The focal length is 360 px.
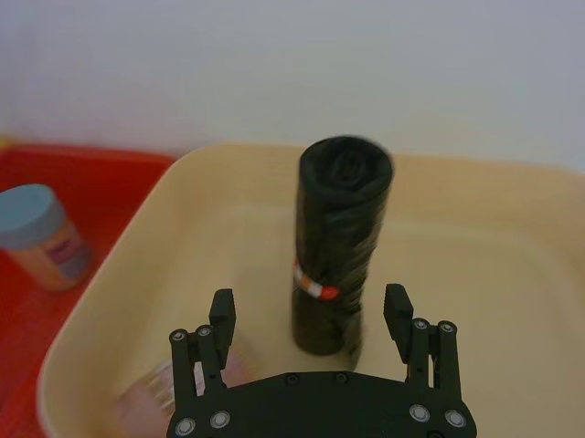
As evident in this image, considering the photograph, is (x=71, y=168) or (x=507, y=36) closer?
(x=507, y=36)

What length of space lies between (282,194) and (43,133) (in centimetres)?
24.6

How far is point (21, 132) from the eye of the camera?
356mm

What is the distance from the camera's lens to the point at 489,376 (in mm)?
251

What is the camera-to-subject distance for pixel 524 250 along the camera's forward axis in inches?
12.32

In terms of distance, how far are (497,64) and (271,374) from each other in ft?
0.87

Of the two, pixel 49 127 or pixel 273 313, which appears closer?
pixel 273 313

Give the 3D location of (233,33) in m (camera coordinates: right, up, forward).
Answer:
(-0.044, 0.135, 0.259)

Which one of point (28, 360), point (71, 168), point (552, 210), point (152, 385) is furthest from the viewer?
point (71, 168)

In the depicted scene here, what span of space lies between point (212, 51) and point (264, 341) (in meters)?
0.23

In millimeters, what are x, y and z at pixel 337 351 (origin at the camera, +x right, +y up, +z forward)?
(32, -98, 263)

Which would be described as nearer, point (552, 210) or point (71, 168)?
point (552, 210)

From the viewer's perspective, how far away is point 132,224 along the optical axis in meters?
0.25

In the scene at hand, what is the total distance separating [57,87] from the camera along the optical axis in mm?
316

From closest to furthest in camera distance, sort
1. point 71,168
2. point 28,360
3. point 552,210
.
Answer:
point 28,360 → point 552,210 → point 71,168

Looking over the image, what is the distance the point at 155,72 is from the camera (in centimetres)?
29.3

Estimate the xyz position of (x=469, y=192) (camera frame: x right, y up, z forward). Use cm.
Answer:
(15.0, 2.2, 30.6)

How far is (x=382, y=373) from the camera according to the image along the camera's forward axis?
258mm

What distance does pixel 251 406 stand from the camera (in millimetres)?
102

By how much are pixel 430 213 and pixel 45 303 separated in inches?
13.25

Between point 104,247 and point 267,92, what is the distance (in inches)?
7.86

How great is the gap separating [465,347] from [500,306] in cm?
4.8

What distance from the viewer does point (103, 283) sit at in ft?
0.73
